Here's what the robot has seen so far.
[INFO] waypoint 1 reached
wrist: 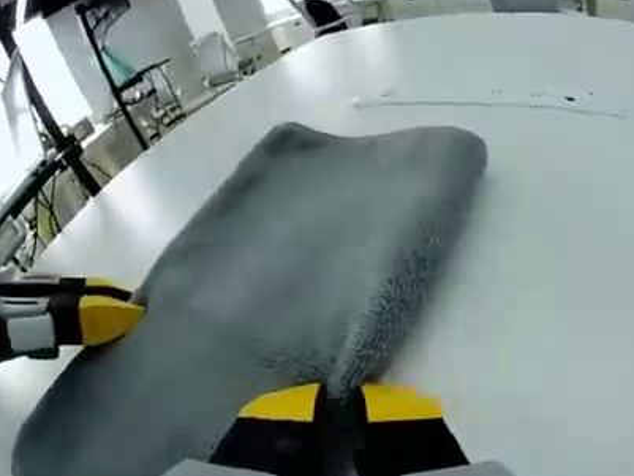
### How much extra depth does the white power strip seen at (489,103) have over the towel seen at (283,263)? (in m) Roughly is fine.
0.09 meters

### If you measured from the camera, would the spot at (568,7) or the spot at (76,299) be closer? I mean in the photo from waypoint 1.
The spot at (76,299)

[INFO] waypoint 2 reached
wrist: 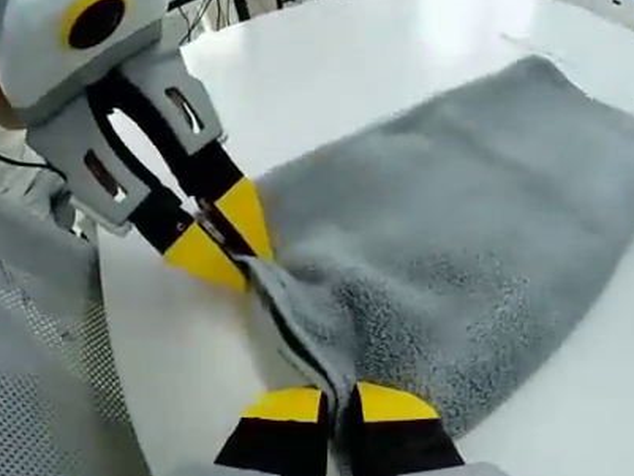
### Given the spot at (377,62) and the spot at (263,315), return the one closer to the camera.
The spot at (263,315)

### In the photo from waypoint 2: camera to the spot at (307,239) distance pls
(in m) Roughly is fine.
0.18 meters

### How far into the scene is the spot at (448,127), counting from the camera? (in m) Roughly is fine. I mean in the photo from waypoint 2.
0.22 meters

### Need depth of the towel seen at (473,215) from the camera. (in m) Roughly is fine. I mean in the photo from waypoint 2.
0.17 meters

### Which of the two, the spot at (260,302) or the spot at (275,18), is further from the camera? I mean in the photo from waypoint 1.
The spot at (275,18)

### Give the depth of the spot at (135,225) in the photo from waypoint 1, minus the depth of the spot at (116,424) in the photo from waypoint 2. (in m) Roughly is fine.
0.20 meters

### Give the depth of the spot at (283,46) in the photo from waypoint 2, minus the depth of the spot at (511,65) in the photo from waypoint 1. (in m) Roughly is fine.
0.11 meters

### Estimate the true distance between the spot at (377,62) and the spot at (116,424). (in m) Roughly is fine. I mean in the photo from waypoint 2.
0.40 meters

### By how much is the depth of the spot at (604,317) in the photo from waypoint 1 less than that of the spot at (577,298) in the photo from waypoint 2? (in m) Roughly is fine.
0.03 meters

